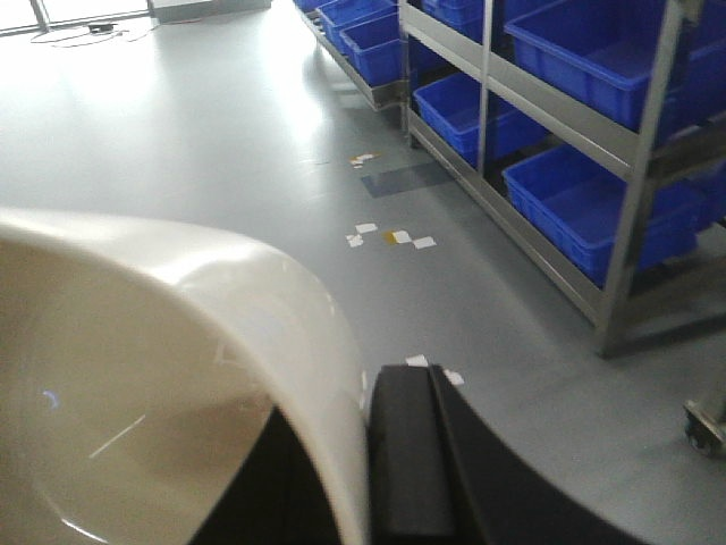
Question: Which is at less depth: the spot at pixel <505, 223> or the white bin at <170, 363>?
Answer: The white bin at <170, 363> is closer to the camera.

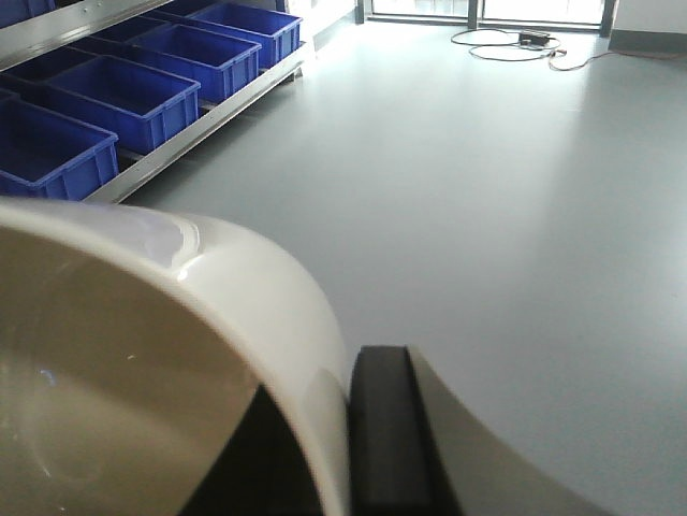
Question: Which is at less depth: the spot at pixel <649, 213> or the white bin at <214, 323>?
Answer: The white bin at <214, 323> is closer to the camera.

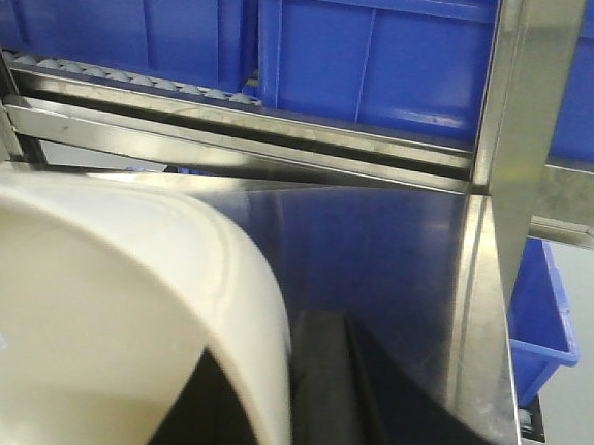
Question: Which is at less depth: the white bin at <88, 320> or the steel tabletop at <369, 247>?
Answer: The white bin is closer to the camera.

